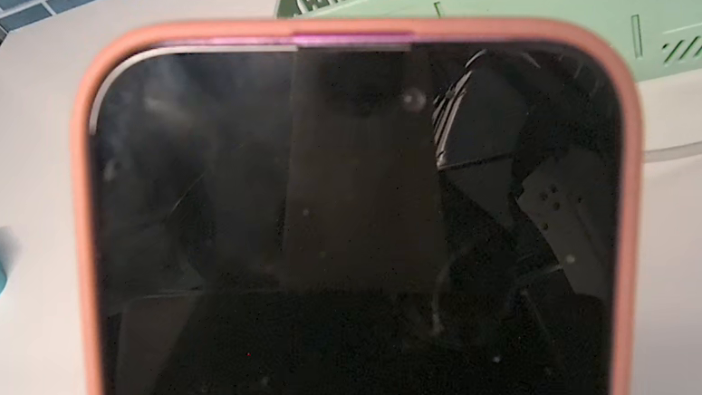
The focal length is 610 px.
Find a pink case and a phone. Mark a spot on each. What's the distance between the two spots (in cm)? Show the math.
Pink case: pixel (389, 31), depth ≈ 7.4 cm
Phone: pixel (360, 207), depth ≈ 7.7 cm
Difference in the image plane ≈ 2.0 cm
Depth difference = 7.7 − 7.4 = 0.3 cm
Total distance = √(difference in the image plane² + depth difference²) = √(2.0² + 0.3²) = 2.0 cm
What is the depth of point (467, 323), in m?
0.08
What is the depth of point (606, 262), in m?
0.08
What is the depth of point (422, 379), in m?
0.08
